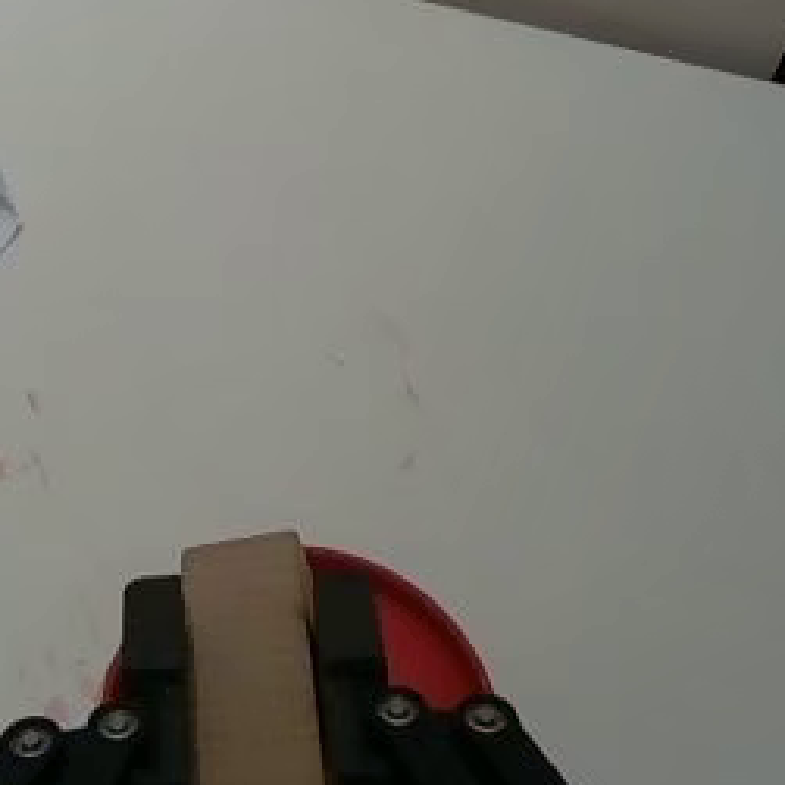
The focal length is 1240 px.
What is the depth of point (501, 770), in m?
0.14
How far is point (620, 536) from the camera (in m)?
0.23
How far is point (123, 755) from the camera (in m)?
0.14
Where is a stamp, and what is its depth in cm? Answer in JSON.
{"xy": [248, 711], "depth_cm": 15.3}
